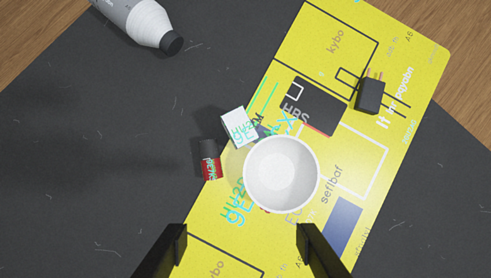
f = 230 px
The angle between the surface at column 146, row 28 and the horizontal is 38 deg.
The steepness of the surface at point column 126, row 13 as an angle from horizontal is 26 deg.
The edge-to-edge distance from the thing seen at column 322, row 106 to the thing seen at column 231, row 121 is 5.4 cm.
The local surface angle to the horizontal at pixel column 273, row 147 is 47 deg.
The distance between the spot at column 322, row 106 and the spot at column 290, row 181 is 11.5 cm.
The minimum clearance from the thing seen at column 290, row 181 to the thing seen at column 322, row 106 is 4.1 cm.
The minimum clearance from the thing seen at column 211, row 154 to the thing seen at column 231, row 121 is 1.5 cm.
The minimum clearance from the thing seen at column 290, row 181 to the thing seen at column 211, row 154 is 2.8 cm.
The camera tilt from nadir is 6 deg.
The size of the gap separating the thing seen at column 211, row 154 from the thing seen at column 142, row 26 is 11.5 cm.
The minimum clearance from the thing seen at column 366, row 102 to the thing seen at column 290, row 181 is 9.7 cm.
